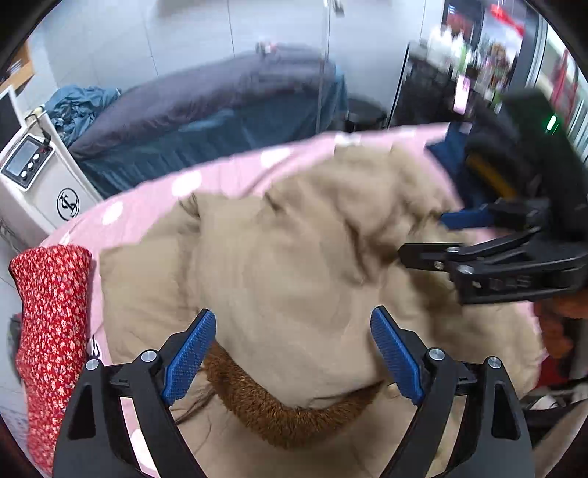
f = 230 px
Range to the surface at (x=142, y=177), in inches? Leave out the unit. 39.3
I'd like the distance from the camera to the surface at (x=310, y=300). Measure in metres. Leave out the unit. 0.151
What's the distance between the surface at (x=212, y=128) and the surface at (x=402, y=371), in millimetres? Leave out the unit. 995
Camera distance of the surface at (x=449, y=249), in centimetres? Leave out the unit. 11.9
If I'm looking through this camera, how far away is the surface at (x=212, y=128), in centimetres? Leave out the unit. 80.9
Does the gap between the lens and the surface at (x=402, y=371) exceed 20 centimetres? no
